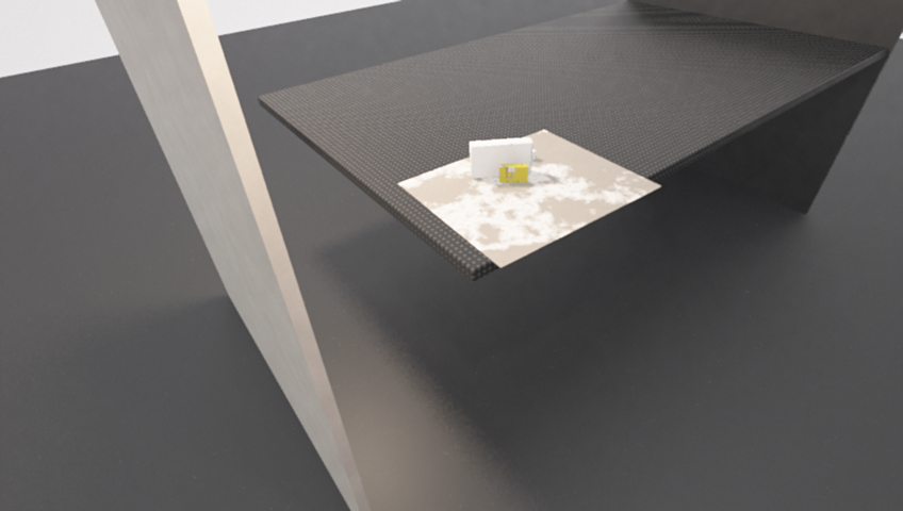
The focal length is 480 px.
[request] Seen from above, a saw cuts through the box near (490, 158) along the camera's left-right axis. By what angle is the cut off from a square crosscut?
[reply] 87°
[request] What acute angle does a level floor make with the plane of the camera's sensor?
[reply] 51°
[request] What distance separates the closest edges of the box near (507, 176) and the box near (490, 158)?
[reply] 0.01 metres
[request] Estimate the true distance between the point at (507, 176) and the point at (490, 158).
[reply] 0.05 metres
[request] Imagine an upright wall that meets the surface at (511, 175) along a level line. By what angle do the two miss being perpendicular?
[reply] 90°
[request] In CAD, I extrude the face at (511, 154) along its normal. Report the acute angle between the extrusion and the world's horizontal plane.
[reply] 0°
